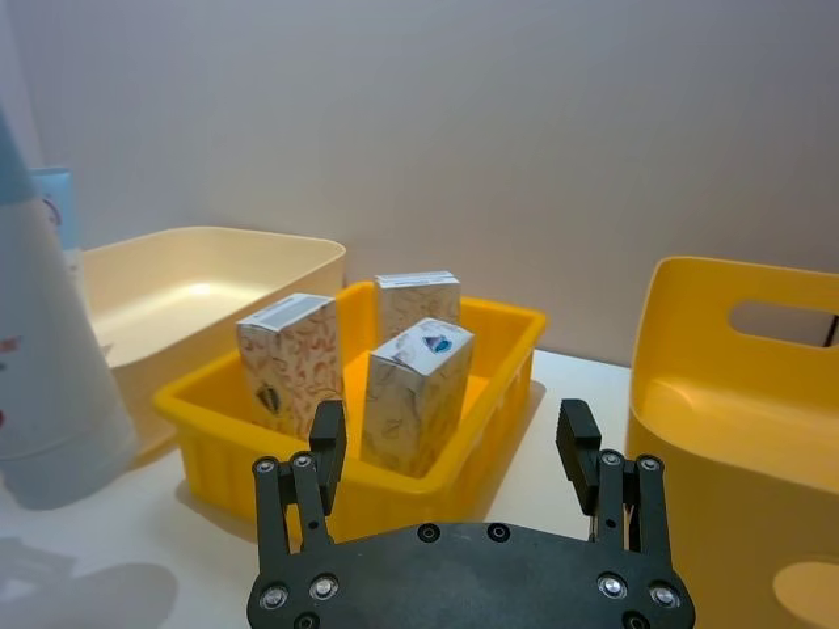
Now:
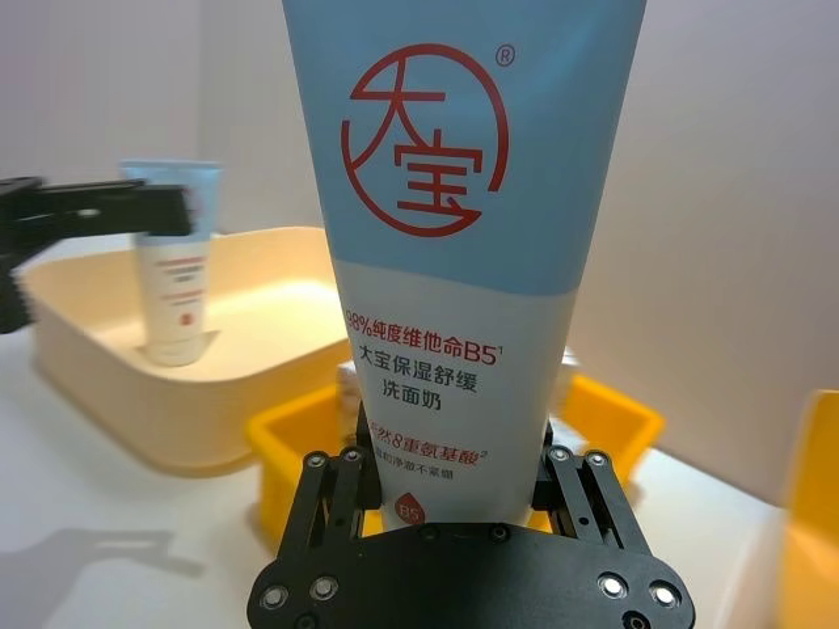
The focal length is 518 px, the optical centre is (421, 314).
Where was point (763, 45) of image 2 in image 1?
out of view
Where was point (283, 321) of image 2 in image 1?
[178, 322]
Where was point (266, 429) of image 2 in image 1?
[175, 397]
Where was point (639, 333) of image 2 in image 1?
[510, 251]
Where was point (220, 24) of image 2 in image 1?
[33, 33]
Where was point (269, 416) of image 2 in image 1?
[176, 386]
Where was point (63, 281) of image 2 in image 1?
out of view
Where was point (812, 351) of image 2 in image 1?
[647, 230]
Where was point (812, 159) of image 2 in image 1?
[609, 65]
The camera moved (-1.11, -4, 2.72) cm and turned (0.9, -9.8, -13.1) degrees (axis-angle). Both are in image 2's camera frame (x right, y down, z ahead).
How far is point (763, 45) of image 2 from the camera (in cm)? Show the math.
Same point in image 1: out of view, so can't triangulate
Estimated depth ≈ 35.9 cm
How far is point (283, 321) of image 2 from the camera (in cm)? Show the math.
Same point in image 1: (178, 322)
Lens distortion: small
With the camera's turn undone = (178, 322) rotated by (-0.9, 9.8, 13.1) degrees = (282, 287)
Parallax in y = 287 - 321 = -34 px
Pixels from centre = 287 - 314 = -27 px
Depth = (focal length · move down - pixels from centre · move ahead) / parallax = (518 · (-4) - (-27) · 2.72) / (-34) = (-2072 - (-73.44)) / (-34) = -1998.56 / (-34) = 58.8 cm
